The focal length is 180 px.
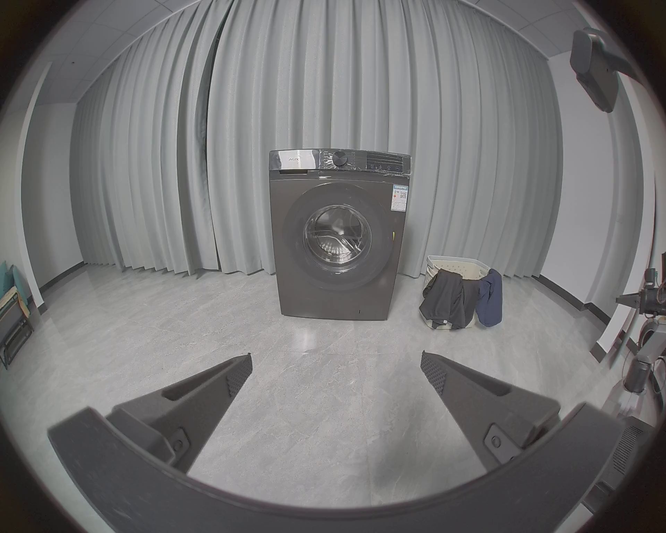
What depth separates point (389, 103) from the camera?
3.219 ft

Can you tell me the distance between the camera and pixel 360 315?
3.104 feet

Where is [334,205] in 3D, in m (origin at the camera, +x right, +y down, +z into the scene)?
(0.010, -0.251, 0.730)

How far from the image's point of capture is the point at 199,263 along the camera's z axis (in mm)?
1387

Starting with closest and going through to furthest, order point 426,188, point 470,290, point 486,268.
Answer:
point 470,290 → point 486,268 → point 426,188

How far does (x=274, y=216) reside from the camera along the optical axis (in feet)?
2.490

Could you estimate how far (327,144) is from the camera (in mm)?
1102

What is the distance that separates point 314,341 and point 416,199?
47.61 inches

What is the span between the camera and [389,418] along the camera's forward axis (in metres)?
0.488

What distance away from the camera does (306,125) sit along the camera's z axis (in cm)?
104.7

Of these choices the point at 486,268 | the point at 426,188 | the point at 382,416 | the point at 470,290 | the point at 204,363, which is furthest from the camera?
the point at 426,188

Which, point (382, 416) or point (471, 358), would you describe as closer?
point (382, 416)

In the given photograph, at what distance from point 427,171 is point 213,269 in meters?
1.953

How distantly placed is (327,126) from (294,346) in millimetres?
1362

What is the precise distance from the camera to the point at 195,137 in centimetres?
94.9

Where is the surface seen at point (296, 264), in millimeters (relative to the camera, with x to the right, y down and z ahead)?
(-165, -8, 817)

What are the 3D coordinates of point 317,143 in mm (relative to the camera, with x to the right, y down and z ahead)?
(-99, -808, 1055)

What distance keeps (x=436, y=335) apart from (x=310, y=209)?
899 millimetres

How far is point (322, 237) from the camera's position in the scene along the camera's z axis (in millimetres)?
805

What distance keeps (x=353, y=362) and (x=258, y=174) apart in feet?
4.282

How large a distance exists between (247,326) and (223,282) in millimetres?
624

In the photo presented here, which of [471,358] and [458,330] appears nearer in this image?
[471,358]

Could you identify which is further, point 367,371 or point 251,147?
point 251,147
